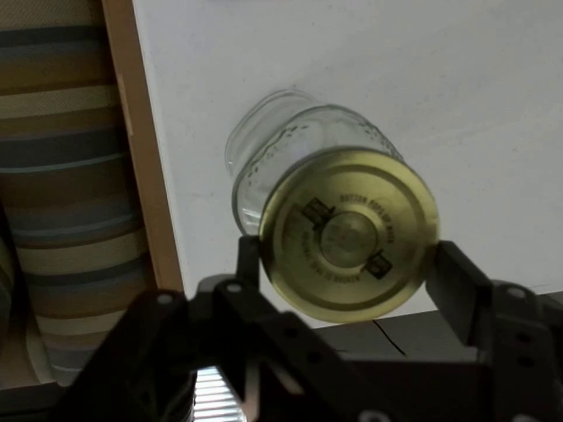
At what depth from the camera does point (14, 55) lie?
1.057ft

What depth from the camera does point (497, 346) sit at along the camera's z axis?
93mm

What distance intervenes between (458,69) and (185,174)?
0.220 metres

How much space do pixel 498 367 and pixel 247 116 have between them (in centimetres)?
25.3

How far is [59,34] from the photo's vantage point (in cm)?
32.5

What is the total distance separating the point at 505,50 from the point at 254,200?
251 millimetres

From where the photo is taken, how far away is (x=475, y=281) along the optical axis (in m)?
0.135

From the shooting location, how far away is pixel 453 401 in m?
0.084

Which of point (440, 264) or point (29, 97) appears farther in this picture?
point (29, 97)

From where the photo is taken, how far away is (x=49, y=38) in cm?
32.4

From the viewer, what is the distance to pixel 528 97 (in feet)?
1.131

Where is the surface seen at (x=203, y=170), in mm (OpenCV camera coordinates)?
(-59, -31, 325)

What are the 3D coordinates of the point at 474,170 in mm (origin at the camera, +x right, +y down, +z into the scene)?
(159, -34, 360)

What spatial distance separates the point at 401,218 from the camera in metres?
0.156

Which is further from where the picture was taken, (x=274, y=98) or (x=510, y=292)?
(x=274, y=98)

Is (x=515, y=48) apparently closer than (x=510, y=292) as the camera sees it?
No

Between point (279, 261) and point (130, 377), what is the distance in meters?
0.080

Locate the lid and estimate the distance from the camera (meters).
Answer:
[348,238], 0.157 meters
